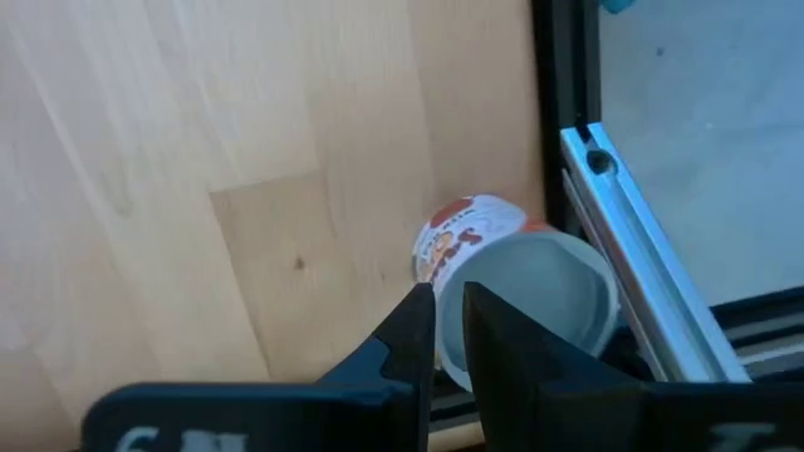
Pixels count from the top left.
Input: Left or right of the claw is the black metal frame rail at <550, 113>?
Output: right
Input: Would the hand remain short of the black metal frame rail at <550, 113> following a 50 millimetres forward move along its axis? (yes/no)
Output: yes
Input: How much higher or lower than the tool line is the black metal frame rail at <550, 113>, as seen by the wrist camera? Roughly is fine.
Output: up 43 millimetres
